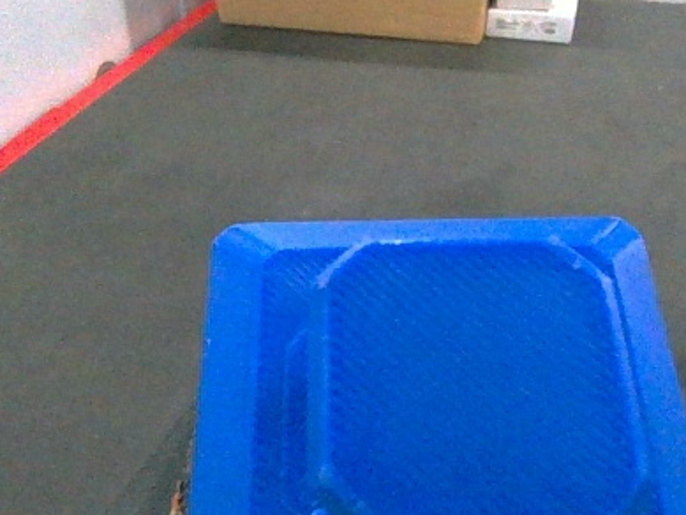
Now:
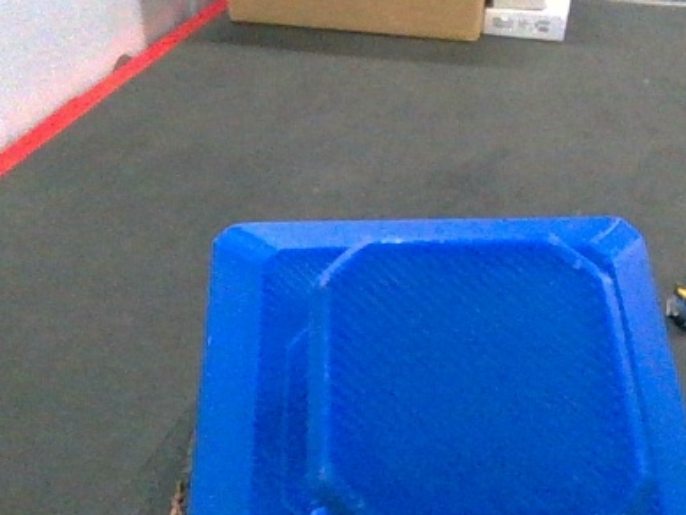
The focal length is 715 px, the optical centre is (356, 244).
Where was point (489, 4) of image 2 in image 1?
[492, 5]
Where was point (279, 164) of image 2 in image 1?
[266, 183]
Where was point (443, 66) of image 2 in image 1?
[444, 71]
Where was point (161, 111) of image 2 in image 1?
[143, 124]
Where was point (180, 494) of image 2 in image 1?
on the gripper
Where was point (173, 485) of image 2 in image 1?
on the gripper
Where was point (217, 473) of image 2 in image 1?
on the gripper
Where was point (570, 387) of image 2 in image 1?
on the gripper
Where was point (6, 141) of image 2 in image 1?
out of view
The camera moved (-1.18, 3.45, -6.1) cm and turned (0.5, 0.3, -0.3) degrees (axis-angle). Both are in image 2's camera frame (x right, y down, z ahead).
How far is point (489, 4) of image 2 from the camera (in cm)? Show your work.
Match in image 1: (492, 5)
Lens distortion: small
Without the rotation = (492, 5) rotated by (-0.5, -0.3, 0.3) degrees = (489, 13)
Parallax in y = 13 - 4 = 9 px, too small to triangulate
Depth ≈ 126.7 cm
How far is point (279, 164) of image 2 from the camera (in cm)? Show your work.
Match in image 1: (266, 183)
Lens distortion: small
Without the rotation = (266, 183) rotated by (-0.5, -0.3, 0.3) degrees = (263, 189)
Parallax in y = 189 - 164 = 25 px
Pixels from centre = 189 - 244 = -55 px
Depth = (focal length × move down - pixels from centre × move ahead) / parallax = (715 × 3.45 - (-55) × (-6.1)) / 25 = (2466.75 - 335.5) / 25 = 2131.25 / 25 = 85.2 cm
